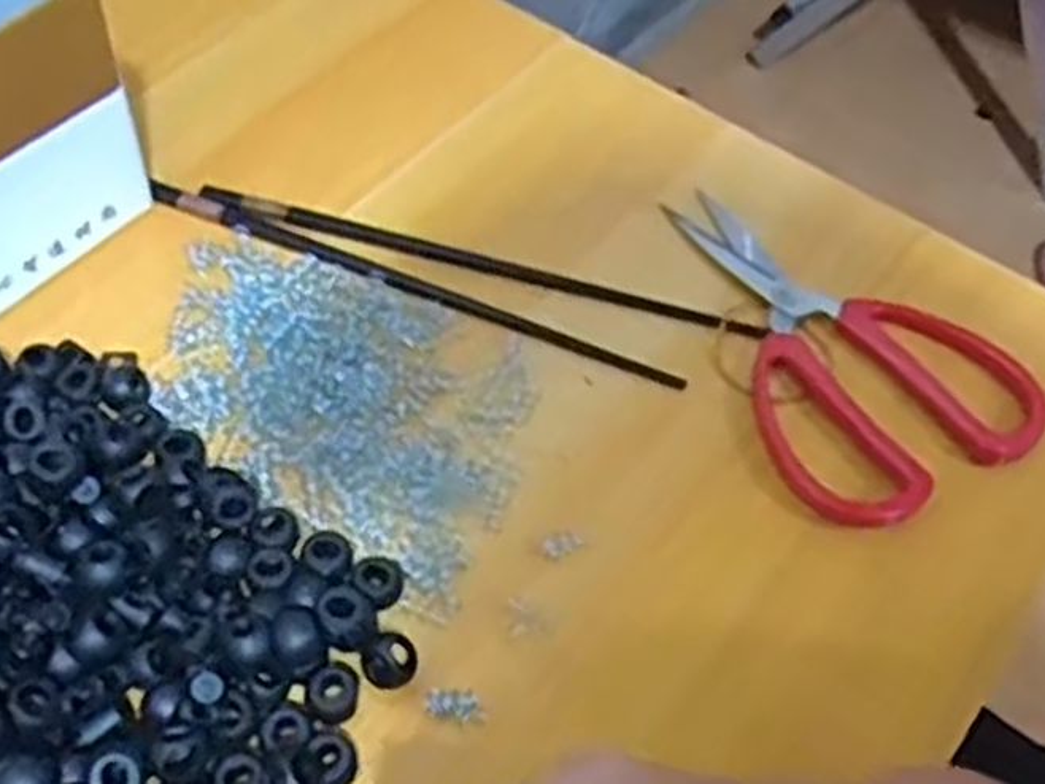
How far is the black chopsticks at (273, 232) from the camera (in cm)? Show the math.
Opposite edges: (149, 181), (760, 339)
True span: about 25.0 cm
Span in pixels = sqrt((760 - 149)^2 + (339 - 181)^2) = 631 px
Focal length: about 1180 px
Distance from the camera = focal length * true span / span in pixels = 1180 * 25.0 / 631 = 46.8 cm
